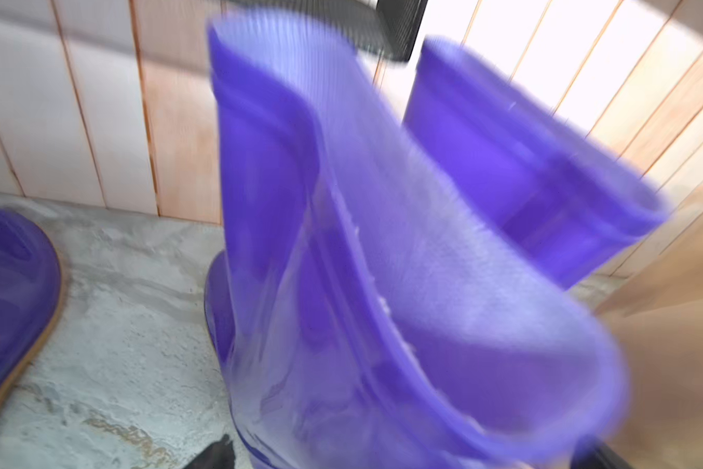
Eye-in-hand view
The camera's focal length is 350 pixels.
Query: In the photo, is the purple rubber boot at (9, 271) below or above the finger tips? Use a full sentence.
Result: The purple rubber boot at (9, 271) appears above the finger tips in the photo.
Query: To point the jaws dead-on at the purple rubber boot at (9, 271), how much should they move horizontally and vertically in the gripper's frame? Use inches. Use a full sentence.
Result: Move the gripper 11.0 inches to the left and 1.3 inches down.
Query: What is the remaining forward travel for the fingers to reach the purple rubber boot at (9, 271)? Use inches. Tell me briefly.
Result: Around 6.0 inches forward.
